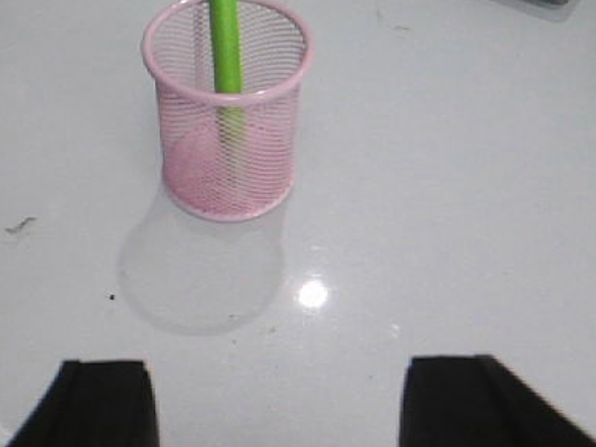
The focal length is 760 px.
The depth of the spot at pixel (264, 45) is 43.3 cm.
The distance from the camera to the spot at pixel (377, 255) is 43.9 cm.
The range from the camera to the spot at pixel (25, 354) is 38.5 cm.
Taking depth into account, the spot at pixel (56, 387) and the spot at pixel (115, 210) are 35.5 cm apart.
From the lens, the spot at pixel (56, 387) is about 10.1 cm away.
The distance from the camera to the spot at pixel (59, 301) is 40.6 cm.
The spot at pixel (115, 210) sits 44.7 cm from the camera.
